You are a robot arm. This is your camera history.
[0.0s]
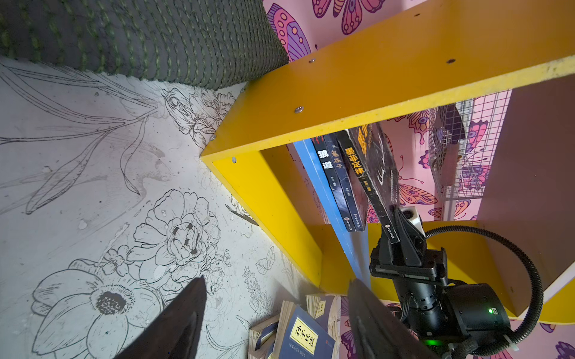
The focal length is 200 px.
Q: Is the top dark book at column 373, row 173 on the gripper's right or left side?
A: right
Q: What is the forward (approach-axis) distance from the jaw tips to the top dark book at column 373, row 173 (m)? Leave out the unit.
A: 0.167
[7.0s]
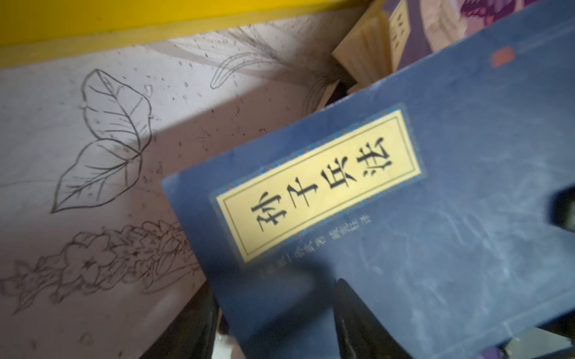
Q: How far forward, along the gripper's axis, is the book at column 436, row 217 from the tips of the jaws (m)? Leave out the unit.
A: 0.015
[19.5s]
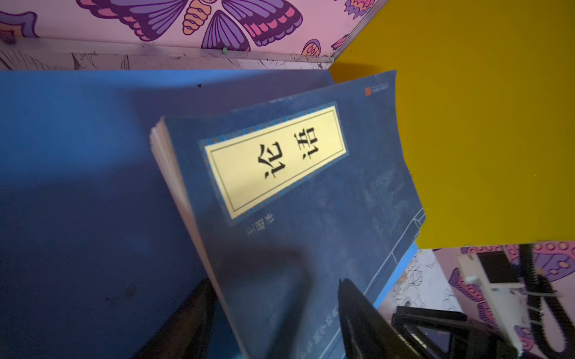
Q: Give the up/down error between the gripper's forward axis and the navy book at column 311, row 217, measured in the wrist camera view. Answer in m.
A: up by 0.019
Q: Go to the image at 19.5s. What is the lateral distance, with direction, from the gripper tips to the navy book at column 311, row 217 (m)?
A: right by 0.020
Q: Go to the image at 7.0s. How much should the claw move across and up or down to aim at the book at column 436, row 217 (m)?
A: right by 0.077 / up by 0.028
